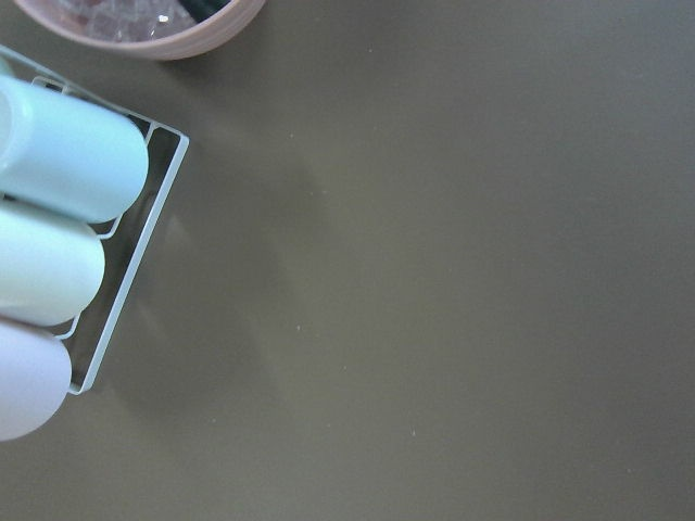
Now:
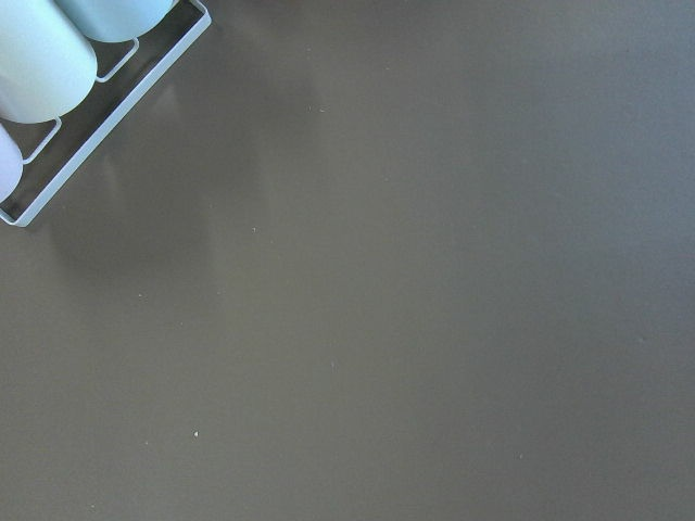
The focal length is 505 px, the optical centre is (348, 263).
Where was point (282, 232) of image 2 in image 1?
[323, 322]
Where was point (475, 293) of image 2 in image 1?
[529, 324]
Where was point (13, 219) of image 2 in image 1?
[79, 387]
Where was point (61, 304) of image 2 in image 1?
[146, 448]
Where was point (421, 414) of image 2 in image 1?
[511, 455]
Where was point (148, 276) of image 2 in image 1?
[213, 400]
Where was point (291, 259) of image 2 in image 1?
[340, 345]
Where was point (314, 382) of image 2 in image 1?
[398, 454]
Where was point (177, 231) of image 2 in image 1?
[226, 351]
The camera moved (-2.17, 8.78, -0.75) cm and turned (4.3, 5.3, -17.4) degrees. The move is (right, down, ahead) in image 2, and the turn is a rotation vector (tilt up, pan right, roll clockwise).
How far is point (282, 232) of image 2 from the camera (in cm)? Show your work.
In image 1: (323, 322)
Lens distortion: small
Without the rotation = (323, 322) rotated by (-4.3, -5.3, 17.4) degrees = (253, 344)
Parallax in y = 344 − 232 = 112 px
Pixels from centre = 344 − 263 = 81 px
Depth = (focal length × move down − pixels from centre × move ahead) / parallax = (505 × 8.78 − 81 × (-0.75)) / 112 = (4433.9 − (-60.75)) / 112 = 4494.65 / 112 = 40.1 cm
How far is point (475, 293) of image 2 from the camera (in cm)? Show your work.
In image 1: (529, 324)
Lens distortion: small
Without the rotation = (529, 324) rotated by (-4.3, -5.3, 17.4) degrees = (449, 404)
Parallax in y = 404 − 293 = 111 px
Pixels from centre = 404 − 263 = 141 px
Depth = (focal length × move down − pixels from centre × move ahead) / parallax = (505 × 8.78 − 141 × (-0.75)) / 111 = (4433.9 − (-105.75)) / 111 = 4539.65 / 111 = 40.9 cm
